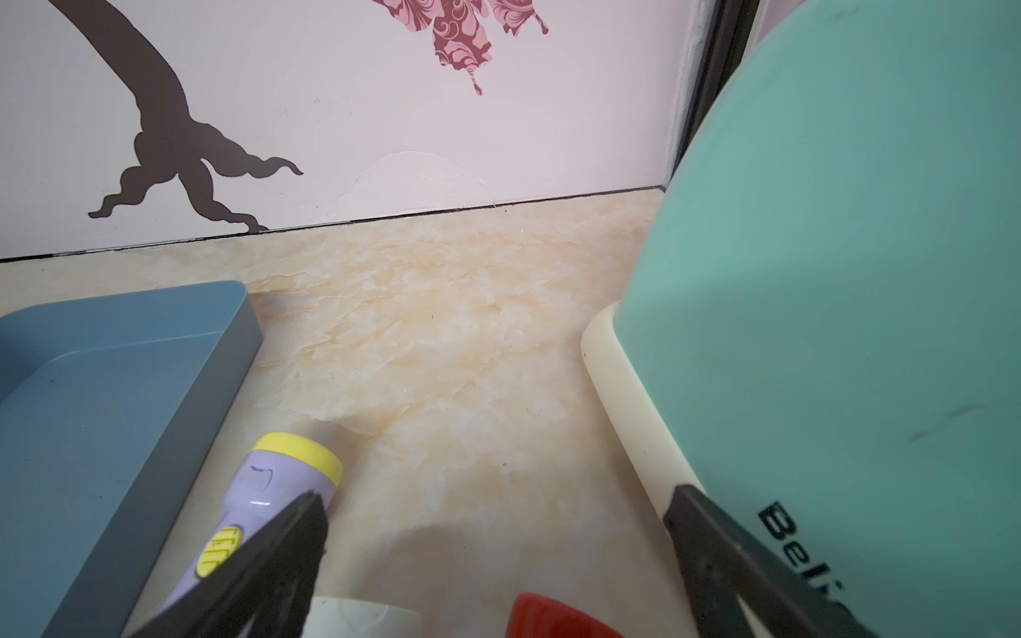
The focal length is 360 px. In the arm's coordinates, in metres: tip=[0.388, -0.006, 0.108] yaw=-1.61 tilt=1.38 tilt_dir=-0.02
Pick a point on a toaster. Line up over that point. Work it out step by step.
Toaster: pixel (856, 331)
Where the gripper would land: (512, 600)
Offset right in the image ≈ 0.090 m
Offset up in the image ≈ 0.024 m
Image right, in the arm's axes = (cos(yaw), sin(yaw)) = (cos(-1.61), sin(-1.61)) = (-0.039, -0.999)
Image up, in the arm's axes = (-sin(yaw), cos(yaw)) = (0.999, -0.039)
Move = offset right · image right + offset up · image up = 0.090 · (-0.039, -0.999) + 0.024 · (0.999, -0.039) = (0.020, -0.091) m
Goal = tip + move = (0.388, -0.006) + (0.020, -0.091) = (0.408, -0.097) m
Distance to move = √(0.020² + (-0.091)²) = 0.093 m
Lined up already (within 0.02 m)? 0.093 ≥ 0.02, so no
